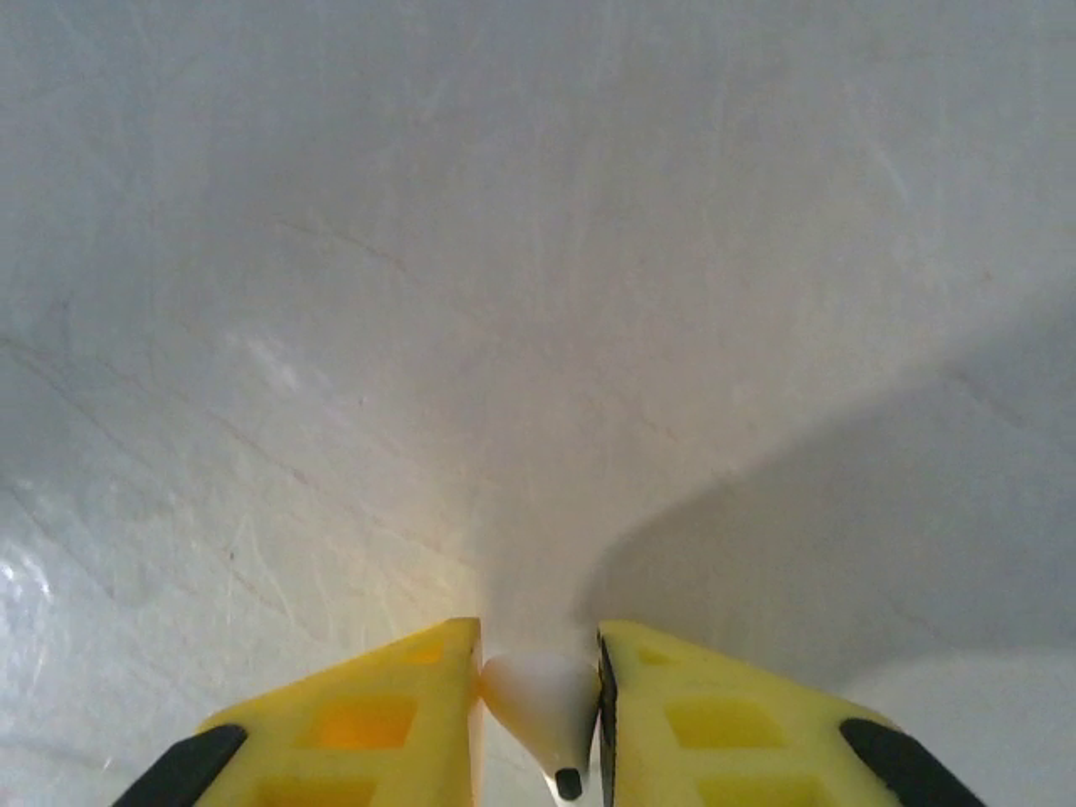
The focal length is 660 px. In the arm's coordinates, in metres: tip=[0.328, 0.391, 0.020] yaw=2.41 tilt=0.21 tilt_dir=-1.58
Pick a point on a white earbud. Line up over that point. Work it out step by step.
White earbud: at (540, 696)
Spot straight below the gripper: (540, 654)
Gap right in the image ≈ 0.001 m
Gap up in the image ≈ 0.000 m
Image right, in the arm's axes = (cos(yaw), sin(yaw)) = (cos(2.41), sin(2.41)) = (-0.744, 0.668)
Image up, in the arm's axes = (-sin(yaw), cos(yaw)) = (-0.668, -0.744)
Move = gap right * image right + gap up * image up = 0.001 * (-0.744, 0.668) + 0.000 * (-0.668, -0.744) = (-0.001, 0.001) m
Goal = tip + move = (0.328, 0.391) + (-0.001, 0.001) = (0.327, 0.392) m
Length of the move = sqrt((-0.001)^2 + 0.001^2) = 0.001 m
Lined up before the move (within 0.02 m)? 0.001 < 0.02, so yes
